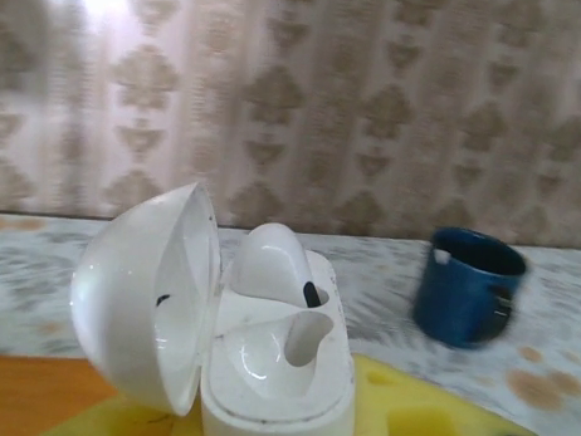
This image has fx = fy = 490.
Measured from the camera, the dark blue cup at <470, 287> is seventeen inches away.
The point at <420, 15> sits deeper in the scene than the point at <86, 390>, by ten inches.
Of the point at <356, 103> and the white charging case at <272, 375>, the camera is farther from the point at <356, 103>.
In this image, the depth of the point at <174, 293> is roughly three inches.
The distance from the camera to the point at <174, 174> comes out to twenty-two inches.
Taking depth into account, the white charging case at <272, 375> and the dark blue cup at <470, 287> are fifteen inches apart.
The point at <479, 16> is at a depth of twenty-three inches.
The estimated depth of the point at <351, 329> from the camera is eighteen inches.
